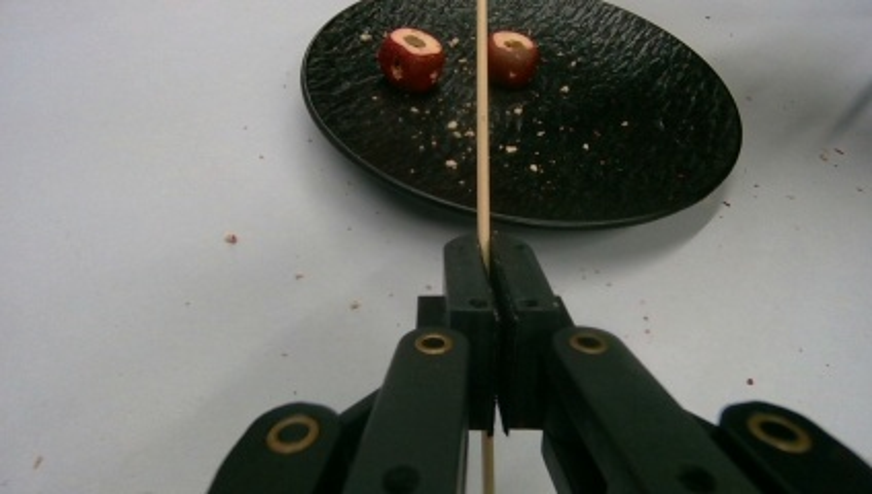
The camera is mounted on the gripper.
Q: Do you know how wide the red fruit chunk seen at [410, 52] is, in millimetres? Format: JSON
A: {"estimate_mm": 29}
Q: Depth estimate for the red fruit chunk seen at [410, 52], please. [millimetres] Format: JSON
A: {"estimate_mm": 205}
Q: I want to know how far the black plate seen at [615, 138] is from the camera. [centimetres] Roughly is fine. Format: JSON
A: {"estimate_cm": 21}
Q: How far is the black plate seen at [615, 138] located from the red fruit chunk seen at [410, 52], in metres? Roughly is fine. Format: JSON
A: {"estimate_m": 0.10}
